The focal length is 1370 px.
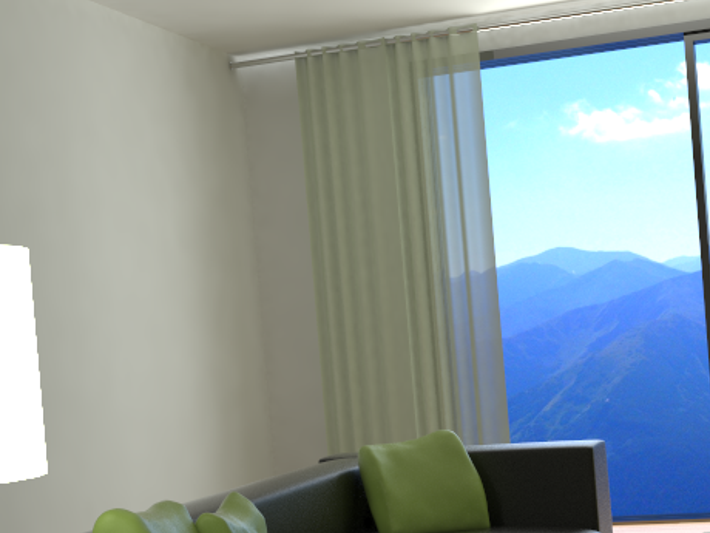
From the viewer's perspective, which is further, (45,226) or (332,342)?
(332,342)

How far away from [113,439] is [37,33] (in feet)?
5.72

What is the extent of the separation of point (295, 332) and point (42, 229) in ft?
6.91

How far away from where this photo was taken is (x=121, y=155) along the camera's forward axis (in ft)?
20.8

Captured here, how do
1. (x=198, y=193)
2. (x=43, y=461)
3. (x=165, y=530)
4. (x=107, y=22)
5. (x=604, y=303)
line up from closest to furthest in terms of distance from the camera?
(x=43, y=461), (x=165, y=530), (x=107, y=22), (x=198, y=193), (x=604, y=303)

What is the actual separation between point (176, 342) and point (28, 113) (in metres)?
1.45

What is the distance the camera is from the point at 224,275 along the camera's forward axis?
284 inches

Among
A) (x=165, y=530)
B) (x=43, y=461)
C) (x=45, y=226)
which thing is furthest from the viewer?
(x=45, y=226)

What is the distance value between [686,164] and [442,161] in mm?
6323

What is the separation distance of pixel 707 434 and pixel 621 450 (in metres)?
0.82

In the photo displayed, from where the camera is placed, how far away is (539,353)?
42.4 ft

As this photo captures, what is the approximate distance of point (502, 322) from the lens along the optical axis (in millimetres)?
12922

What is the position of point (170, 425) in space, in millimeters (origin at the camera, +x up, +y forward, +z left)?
(-754, 6501, 871)

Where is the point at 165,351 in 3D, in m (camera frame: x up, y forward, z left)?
(-0.41, 6.54, 0.89)

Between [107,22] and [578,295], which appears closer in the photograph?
[107,22]

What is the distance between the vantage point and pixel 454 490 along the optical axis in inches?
178

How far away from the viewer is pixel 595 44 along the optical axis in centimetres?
694

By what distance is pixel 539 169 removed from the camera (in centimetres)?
1301

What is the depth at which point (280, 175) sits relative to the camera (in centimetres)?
755

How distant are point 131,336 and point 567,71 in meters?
7.74

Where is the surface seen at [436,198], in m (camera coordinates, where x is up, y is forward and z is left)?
(0.35, 7.12, -0.42)

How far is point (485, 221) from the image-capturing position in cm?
700

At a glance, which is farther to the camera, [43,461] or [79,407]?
[79,407]
